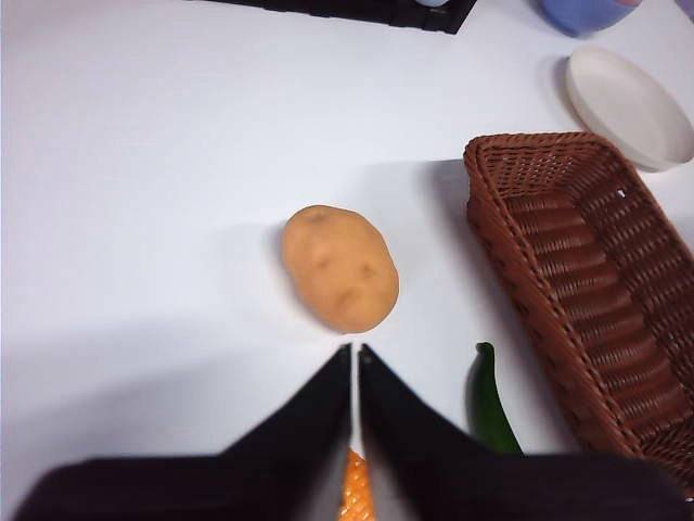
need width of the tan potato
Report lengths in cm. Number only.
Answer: 6.5
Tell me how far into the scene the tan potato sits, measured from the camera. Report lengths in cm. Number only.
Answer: 30.7
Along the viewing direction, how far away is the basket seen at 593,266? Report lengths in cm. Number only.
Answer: 44.6
